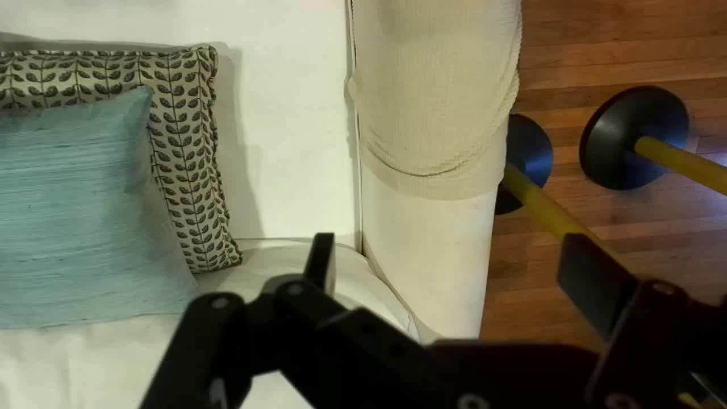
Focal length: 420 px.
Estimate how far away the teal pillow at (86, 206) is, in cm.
63.9
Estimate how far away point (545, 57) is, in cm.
132.9
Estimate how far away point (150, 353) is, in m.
0.671
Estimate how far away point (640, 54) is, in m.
1.347
